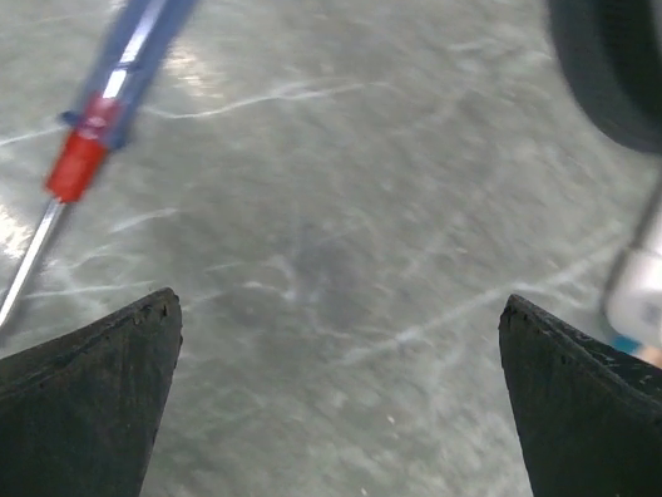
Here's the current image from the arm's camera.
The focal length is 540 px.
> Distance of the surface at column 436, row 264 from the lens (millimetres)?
That's 279 millimetres.
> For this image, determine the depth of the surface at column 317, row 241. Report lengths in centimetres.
25.7 centimetres.
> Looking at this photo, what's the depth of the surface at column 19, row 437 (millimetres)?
Approximately 82 millimetres.
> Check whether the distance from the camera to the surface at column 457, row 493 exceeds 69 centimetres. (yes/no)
no
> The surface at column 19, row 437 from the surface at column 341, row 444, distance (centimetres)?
Estimated: 22.5 centimetres.
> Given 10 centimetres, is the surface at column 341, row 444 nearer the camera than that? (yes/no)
no
